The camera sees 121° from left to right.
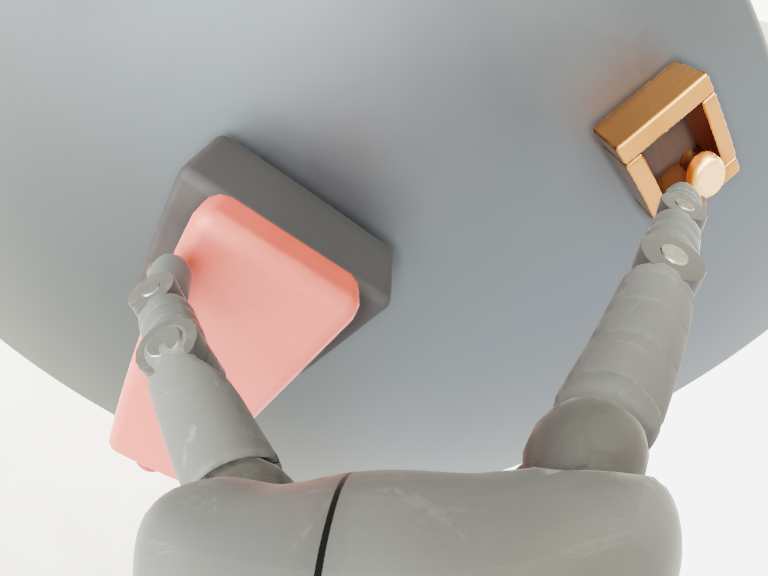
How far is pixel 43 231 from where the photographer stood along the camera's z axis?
0.730 ft

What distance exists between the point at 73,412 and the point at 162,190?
1823 millimetres

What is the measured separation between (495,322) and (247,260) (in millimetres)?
192

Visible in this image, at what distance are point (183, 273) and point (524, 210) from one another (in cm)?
18.2

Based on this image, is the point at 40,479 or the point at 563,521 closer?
the point at 563,521

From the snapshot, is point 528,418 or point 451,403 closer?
point 451,403

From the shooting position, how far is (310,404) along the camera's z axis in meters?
0.371

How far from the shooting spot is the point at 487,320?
0.878 ft

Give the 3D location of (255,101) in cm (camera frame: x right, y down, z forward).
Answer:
(-6.7, -9.7, 16.4)

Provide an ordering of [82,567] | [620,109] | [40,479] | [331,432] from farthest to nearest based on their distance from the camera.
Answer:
[40,479] > [82,567] > [331,432] > [620,109]

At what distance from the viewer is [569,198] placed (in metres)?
0.193

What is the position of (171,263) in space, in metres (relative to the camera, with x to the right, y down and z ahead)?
(-0.082, -0.009, 0.123)

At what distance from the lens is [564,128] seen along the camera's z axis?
0.540 feet

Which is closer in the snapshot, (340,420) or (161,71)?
(161,71)

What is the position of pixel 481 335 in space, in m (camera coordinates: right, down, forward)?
(0.077, 0.038, 0.280)

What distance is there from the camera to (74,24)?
11.7cm

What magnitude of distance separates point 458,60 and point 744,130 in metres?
0.202

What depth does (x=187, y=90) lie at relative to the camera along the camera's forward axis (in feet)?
0.516

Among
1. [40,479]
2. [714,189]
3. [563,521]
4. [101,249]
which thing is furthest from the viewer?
[40,479]

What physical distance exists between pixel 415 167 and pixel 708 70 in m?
0.191

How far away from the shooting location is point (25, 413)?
3.393 feet

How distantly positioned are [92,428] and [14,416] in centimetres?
42.5

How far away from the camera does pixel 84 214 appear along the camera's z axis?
21.2 cm
